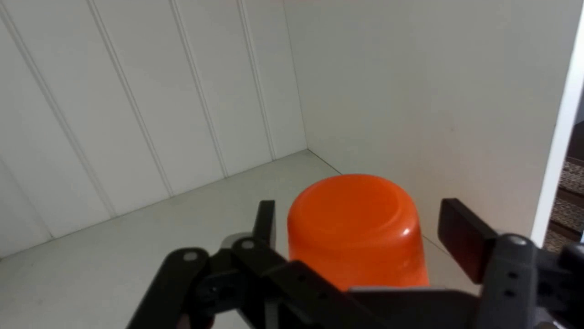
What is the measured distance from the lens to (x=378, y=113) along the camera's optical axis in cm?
27.2

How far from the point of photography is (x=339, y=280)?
0.429 ft

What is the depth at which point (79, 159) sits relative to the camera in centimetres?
34.8

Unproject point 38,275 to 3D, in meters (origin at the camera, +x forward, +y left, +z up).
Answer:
(0.315, 0.241, -0.102)

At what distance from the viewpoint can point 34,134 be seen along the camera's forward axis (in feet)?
1.065

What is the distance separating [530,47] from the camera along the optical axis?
0.145 m

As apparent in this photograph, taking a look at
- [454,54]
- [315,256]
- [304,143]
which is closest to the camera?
[315,256]

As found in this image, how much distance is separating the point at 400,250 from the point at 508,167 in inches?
3.63

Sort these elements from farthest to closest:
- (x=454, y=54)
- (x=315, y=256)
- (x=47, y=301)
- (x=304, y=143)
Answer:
(x=304, y=143)
(x=47, y=301)
(x=454, y=54)
(x=315, y=256)

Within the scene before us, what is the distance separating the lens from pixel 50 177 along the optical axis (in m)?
0.346

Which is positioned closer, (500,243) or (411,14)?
(500,243)

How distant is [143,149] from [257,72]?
0.151 metres

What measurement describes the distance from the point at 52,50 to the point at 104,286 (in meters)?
0.214

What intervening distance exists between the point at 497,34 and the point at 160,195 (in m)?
0.359

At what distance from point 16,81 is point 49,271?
0.584 ft

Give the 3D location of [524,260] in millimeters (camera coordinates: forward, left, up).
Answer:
(97, -66, -27)

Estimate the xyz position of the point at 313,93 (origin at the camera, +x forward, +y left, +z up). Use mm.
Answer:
(370, -21, 81)

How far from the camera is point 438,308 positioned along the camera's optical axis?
8.7cm

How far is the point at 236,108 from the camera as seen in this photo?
1.268ft

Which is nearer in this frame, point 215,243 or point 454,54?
point 454,54

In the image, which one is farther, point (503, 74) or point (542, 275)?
point (503, 74)

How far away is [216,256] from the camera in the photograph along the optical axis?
117mm

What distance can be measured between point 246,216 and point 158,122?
0.142m
